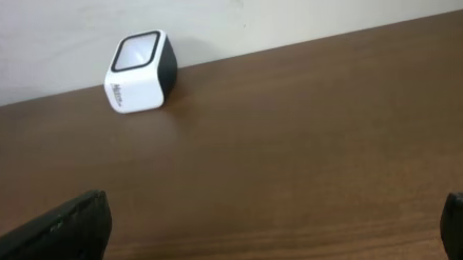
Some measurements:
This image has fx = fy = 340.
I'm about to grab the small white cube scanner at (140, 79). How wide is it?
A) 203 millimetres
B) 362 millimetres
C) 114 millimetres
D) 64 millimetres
C) 114 millimetres
